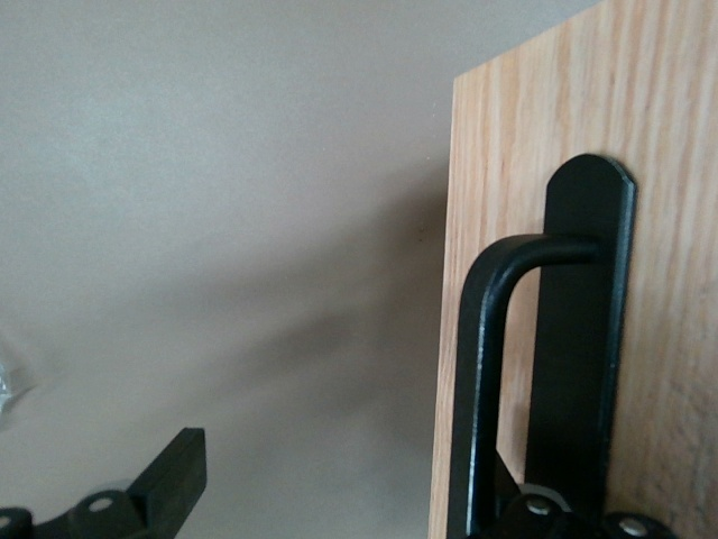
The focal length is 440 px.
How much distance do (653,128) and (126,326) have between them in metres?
0.328

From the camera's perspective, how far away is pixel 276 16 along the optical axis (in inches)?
11.94

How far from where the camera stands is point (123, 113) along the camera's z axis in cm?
28.9

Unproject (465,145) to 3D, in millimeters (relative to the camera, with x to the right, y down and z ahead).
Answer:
(41, -52, 175)

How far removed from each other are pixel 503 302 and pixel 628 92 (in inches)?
2.48

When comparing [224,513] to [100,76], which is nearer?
[100,76]

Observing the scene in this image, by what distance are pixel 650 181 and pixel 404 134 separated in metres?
0.257

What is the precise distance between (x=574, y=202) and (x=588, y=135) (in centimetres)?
1.9

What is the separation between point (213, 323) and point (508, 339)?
9.56 inches

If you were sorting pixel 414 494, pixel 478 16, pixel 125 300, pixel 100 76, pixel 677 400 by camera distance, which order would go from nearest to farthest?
pixel 677 400, pixel 100 76, pixel 125 300, pixel 478 16, pixel 414 494

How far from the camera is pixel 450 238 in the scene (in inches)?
7.40

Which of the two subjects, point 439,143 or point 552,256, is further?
point 439,143

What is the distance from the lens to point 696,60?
96 millimetres

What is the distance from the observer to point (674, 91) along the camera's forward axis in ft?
0.327

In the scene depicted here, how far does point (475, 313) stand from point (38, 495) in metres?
0.371

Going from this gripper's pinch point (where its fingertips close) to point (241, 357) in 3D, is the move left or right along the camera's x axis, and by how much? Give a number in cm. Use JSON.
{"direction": "left", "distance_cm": 8.2}

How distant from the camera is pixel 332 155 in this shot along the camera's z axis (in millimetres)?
332

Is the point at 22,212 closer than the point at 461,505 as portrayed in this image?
No

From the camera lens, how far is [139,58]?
28.6cm

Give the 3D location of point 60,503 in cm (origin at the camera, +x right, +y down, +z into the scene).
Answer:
(-22.4, 16.9, 32.2)

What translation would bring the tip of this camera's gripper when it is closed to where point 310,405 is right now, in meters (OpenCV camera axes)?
(-0.031, 0.057, 0.201)

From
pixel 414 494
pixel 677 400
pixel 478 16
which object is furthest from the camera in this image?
pixel 414 494

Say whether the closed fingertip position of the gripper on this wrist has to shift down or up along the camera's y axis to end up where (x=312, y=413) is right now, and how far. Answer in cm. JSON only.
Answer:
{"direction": "down", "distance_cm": 6.4}

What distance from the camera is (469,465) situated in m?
0.106

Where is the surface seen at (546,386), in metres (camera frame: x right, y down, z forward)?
(0.056, 0.034, 0.131)

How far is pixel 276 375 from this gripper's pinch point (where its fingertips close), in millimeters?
199

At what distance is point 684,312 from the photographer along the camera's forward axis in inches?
3.87
